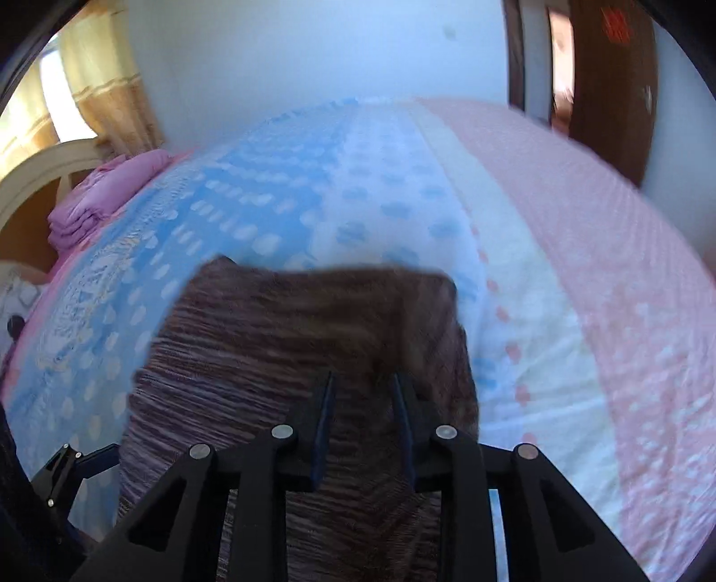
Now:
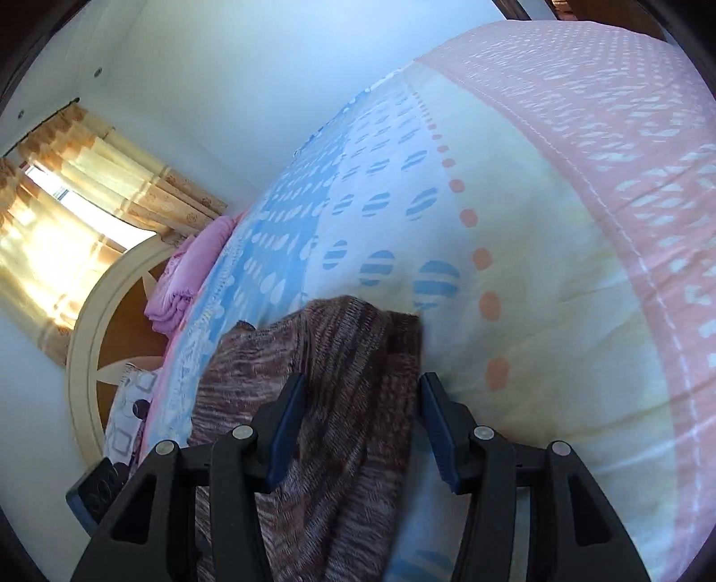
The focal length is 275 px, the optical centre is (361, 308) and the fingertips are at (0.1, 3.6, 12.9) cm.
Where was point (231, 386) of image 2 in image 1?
[242, 317]
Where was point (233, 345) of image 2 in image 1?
[241, 276]
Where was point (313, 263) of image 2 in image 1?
[322, 232]
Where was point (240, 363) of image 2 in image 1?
[262, 297]
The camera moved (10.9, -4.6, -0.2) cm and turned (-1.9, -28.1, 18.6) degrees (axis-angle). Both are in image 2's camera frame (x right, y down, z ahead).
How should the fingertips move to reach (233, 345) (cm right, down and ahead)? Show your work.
In image 1: (241, 276)
Lens distortion: small
Without the rotation = (241, 276) rotated by (1.9, 28.1, -18.6) degrees = (376, 286)
Shift in x = 376 - 233 = 143 px
Pixels from centre = 376 - 361 = 15 px
Depth = (focal length * move right - pixels from centre * move ahead) / shift = (275 * 10.9 - 15 * (-0.2)) / 143 = (2997.5 - (-3)) / 143 = 3000.5 / 143 = 21.0 cm
Right of the camera ≈ -10.6 cm
Down from the camera ≈ 3.1 cm
From the fingertips = (right, down, depth) - fingertips = (-10.6, 3.1, 21.0) - (0.1, 3.6, 12.9) = (-10.7, -0.5, 8.1) cm
Would the fingertips close on that exact spot? no
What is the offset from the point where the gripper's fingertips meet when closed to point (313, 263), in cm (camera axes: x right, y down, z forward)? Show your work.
In image 1: (322, 232)
Lens distortion: small
Without the rotation = (322, 232) rotated by (1.9, 28.1, -18.6) degrees = (433, 214)
Shift in x = 433 - 313 = 120 px
Pixels from centre = 433 - 361 = 72 px
Depth = (focal length * move right - pixels from centre * move ahead) / shift = (275 * 10.9 - 72 * (-0.2)) / 120 = (2997.5 - (-14.4)) / 120 = 3011.9 / 120 = 25.1 cm
Right of the camera = (x - centre x) * depth / focal length = (313 - 361) * 25.1 / 275 = -4.4 cm
Down from the camera = (y - centre y) * depth / focal length = (263 - 308) * 25.1 / 275 = -4.1 cm
From the fingertips = (right, down, depth) - fingertips = (-4.4, -4.1, 25.1) - (0.1, 3.6, 12.9) = (-4.5, -7.7, 12.2) cm
Would the fingertips close on that exact spot? no
